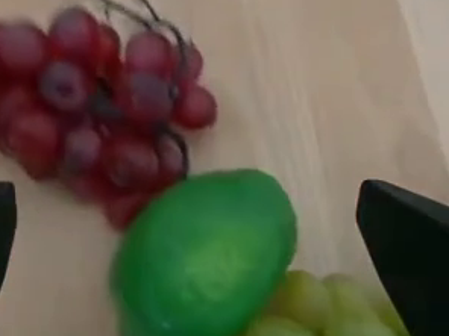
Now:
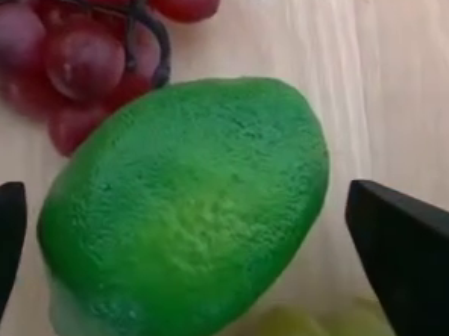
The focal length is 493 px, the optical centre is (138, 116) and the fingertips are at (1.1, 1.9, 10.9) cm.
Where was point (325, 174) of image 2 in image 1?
[294, 230]
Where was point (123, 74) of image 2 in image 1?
[158, 171]
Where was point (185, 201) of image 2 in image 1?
[210, 249]
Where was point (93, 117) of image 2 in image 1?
[135, 200]
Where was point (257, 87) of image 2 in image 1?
[246, 176]
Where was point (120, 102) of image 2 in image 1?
[156, 191]
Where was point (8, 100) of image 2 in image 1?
[73, 191]
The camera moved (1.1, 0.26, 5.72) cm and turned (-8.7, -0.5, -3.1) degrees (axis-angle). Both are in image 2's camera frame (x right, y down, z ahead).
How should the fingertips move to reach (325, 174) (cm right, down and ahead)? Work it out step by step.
Same point in image 1: (294, 230)
Lens distortion: small
With the camera's turn undone = (294, 230) rotated by (8.7, 0.5, 3.1) degrees = (291, 162)
Shift in x = 291 - 325 = -34 px
Pixels from centre = 291 - 138 = 153 px
Depth = (focal length * move right - pixels from centre * move ahead) / shift = (493 * 1.1 - 153 * 5.72) / (-34) = (542.3 - 875.16) / (-34) = -332.86 / (-34) = 9.8 cm
Right of the camera = (x - centre x) * depth / focal length = (325 - 138) * 9.8 / 493 = 3.7 cm
Down from the camera = (y - centre y) * depth / focal length = (174 - 116) * 9.8 / 493 = 1.2 cm
From the fingertips = (right, down, depth) - fingertips = (3.7, 1.2, 9.8) - (1.1, 1.9, 10.9) = (2.6, -0.7, -1.1) cm
Would closing now pinch that exact spot? maybe
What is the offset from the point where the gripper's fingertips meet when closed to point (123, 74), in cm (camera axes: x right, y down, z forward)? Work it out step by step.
Same point in image 1: (158, 171)
Lens distortion: small
With the camera's turn undone = (158, 171) rotated by (8.7, 0.5, 3.1) degrees = (161, 97)
Shift in x = 161 - 123 = 38 px
Pixels from centre = 161 - 138 = 23 px
Depth = (focal length * move right - pixels from centre * move ahead) / shift = (493 * 1.1 - 23 * 5.72) / 38 = (542.3 - 131.56) / 38 = 410.74 / 38 = 10.8 cm
Right of the camera = (x - centre x) * depth / focal length = (123 - 138) * 10.8 / 493 = -0.3 cm
Down from the camera = (y - centre y) * depth / focal length = (74 - 116) * 10.8 / 493 = -0.9 cm
From the fingertips = (right, down, depth) - fingertips = (-0.3, -0.9, 10.8) - (1.1, 1.9, 10.9) = (-1.4, -2.8, -0.1) cm
Would closing now pinch that exact spot? no
